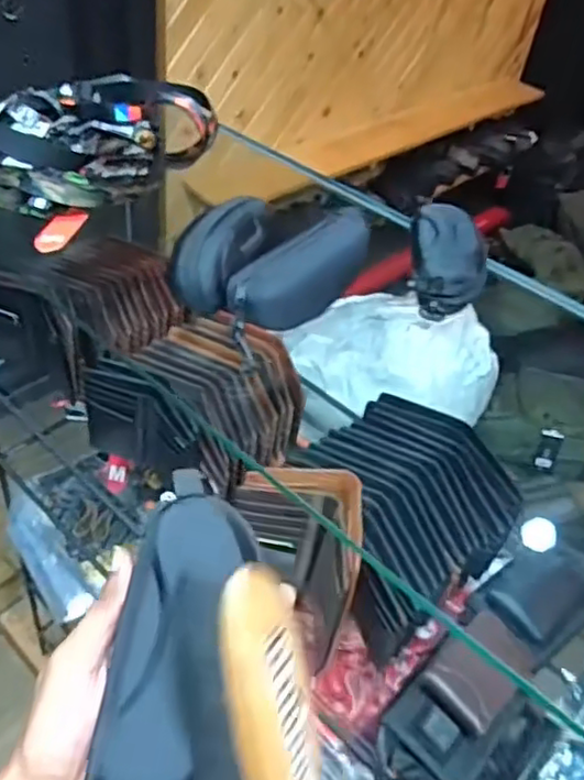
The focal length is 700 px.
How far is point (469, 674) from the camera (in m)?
0.67
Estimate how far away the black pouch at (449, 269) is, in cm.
69.2
